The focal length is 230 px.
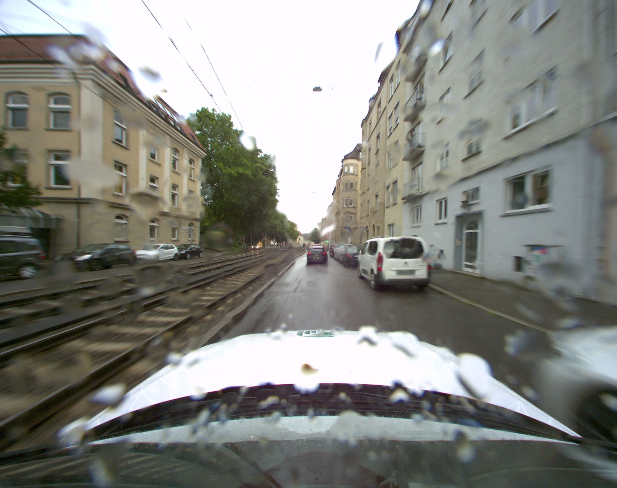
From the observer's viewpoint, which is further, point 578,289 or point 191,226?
point 191,226

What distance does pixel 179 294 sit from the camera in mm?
6756

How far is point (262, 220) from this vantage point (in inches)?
2514

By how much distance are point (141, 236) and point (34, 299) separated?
61.1ft

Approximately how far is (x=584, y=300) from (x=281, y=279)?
8.99 meters

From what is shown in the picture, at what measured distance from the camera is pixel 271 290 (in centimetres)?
764

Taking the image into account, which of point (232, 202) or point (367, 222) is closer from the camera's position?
point (367, 222)

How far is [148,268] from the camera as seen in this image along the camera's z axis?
13.2 meters

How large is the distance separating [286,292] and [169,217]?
80.0 ft

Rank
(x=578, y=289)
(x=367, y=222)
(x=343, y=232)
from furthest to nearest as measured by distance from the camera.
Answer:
(x=343, y=232), (x=367, y=222), (x=578, y=289)

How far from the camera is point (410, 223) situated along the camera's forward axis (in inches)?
636

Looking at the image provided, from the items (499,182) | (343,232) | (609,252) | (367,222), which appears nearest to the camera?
(609,252)

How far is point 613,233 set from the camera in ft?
17.0

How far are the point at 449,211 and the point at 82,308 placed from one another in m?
13.9

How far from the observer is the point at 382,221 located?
22.7 metres

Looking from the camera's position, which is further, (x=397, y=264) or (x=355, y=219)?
(x=355, y=219)

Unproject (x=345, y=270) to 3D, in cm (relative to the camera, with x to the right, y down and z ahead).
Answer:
(185, 156, 1321)

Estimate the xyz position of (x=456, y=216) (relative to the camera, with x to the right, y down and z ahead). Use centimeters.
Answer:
(675, -122, 1087)

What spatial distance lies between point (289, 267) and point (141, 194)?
17.3 meters

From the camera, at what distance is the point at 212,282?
8.80 m

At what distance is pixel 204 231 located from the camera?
2181 inches

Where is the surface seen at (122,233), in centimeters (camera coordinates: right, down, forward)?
(-1663, -74, 2015)

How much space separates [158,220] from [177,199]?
4.48 m
